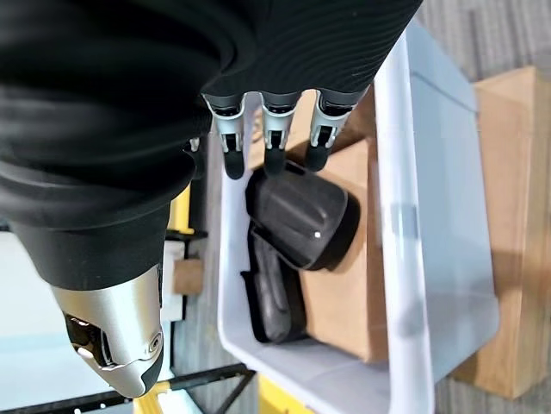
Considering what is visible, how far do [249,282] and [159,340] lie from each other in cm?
35.6

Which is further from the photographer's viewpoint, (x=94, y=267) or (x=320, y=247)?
(x=320, y=247)

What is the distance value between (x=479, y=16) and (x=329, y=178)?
0.479 metres

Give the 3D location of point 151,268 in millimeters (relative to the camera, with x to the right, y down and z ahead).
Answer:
(-29, 13, 72)

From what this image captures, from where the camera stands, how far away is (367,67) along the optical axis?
0.082m

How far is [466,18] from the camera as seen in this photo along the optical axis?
52.1 centimetres

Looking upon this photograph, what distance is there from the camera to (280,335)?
0.402 metres

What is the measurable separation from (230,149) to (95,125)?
0.402 ft

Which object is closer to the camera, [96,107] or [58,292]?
[96,107]

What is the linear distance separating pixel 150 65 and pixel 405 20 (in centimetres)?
6.3

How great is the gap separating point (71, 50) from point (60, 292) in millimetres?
52

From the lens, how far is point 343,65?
0.259 ft

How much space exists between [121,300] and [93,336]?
0.015m

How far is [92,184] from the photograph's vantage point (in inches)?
2.00

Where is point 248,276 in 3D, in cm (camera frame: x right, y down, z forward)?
(-2.3, 9.1, 44.1)

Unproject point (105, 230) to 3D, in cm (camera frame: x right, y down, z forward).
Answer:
(-3.3, 0.2, 5.8)

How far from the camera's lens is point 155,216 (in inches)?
2.52

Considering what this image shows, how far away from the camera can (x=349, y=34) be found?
0.067 m

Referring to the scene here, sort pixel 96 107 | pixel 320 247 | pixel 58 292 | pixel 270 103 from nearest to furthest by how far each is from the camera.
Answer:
pixel 96 107
pixel 58 292
pixel 270 103
pixel 320 247

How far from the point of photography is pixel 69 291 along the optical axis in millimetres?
64

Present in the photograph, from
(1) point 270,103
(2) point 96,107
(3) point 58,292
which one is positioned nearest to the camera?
(2) point 96,107

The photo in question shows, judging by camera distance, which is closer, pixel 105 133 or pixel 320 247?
pixel 105 133

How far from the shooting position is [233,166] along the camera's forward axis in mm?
176
